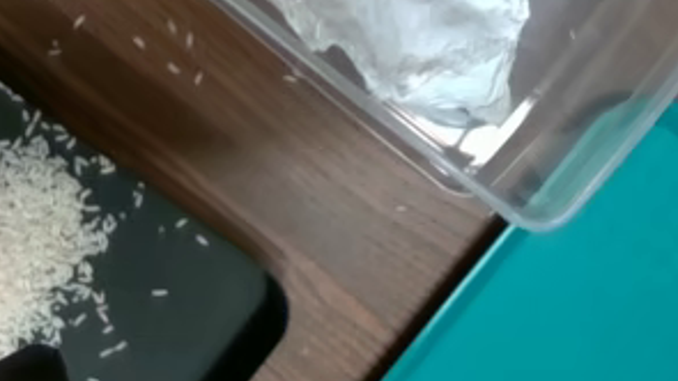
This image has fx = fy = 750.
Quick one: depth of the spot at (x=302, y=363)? 404 millimeters
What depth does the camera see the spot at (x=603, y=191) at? 402 millimeters
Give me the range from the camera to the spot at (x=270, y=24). 351 millimeters
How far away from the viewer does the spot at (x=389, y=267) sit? 401 millimeters
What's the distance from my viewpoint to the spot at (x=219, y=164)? 383 millimeters
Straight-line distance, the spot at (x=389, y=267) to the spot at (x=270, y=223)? 67 millimeters
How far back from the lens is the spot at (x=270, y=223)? 391 millimeters
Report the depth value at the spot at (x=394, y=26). 355 millimeters
